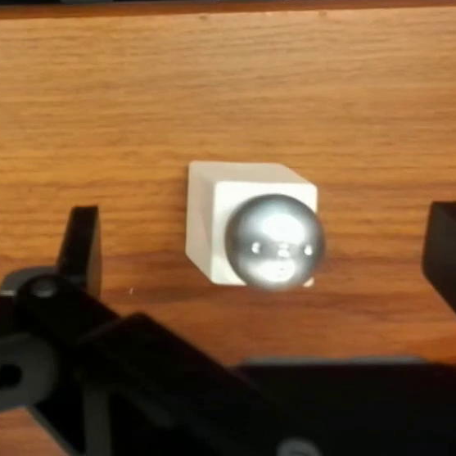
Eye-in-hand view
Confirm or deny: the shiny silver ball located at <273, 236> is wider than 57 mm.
No.
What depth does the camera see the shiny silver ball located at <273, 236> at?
Close to 17.3 cm.
